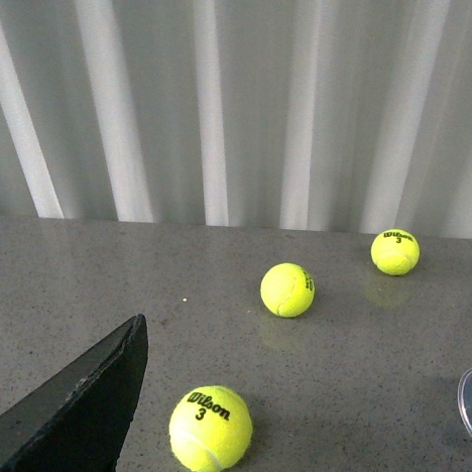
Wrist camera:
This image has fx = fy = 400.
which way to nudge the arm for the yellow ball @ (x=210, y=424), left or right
Left for the yellow ball @ (x=210, y=424).
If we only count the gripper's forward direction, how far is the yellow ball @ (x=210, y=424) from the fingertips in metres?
The yellow ball @ (x=210, y=424) is 0.125 m ahead.
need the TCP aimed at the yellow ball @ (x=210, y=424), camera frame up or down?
Down, in its own frame.
